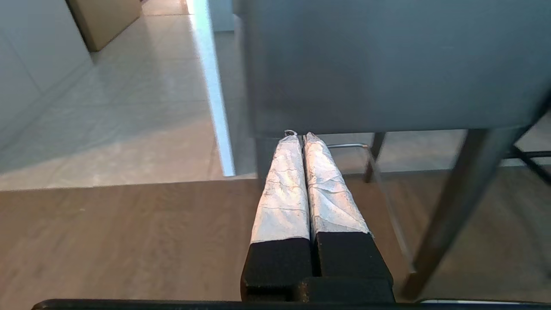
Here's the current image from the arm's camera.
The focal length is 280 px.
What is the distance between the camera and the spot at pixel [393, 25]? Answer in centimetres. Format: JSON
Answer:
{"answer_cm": 28.1}
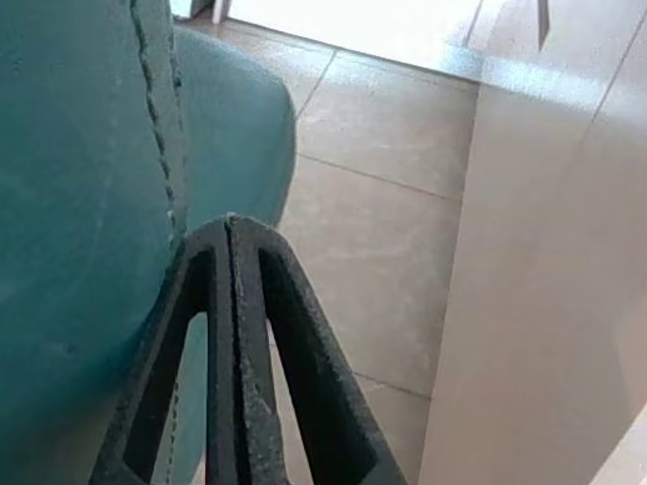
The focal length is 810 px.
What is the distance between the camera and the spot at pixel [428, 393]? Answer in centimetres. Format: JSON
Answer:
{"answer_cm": 114.9}
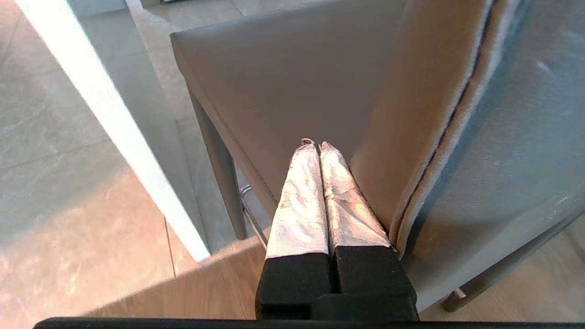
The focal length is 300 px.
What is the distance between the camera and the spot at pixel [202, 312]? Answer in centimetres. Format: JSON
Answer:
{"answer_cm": 71.7}
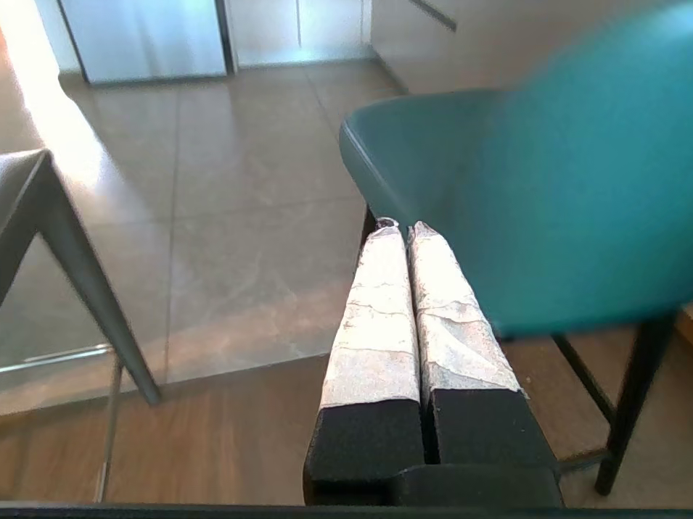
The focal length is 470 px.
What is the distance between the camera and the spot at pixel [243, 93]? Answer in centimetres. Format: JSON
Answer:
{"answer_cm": 215.1}
